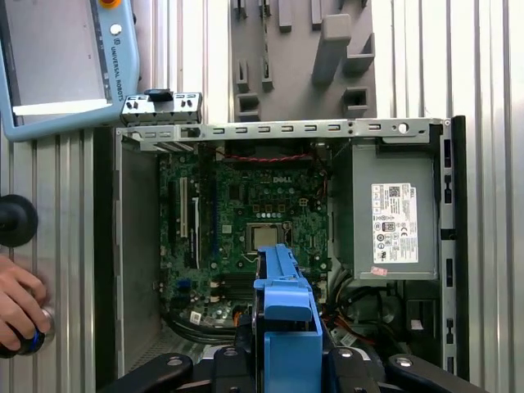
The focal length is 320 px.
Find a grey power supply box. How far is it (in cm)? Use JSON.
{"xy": [393, 214], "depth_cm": 31.3}
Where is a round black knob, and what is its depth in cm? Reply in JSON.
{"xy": [15, 220], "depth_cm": 49.7}
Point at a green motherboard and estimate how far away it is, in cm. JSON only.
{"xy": [246, 230], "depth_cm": 46.0}
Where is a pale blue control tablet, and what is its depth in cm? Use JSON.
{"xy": [58, 56], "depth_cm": 47.8}
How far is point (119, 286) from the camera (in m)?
0.325
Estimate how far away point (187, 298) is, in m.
0.464
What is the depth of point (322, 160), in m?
0.454
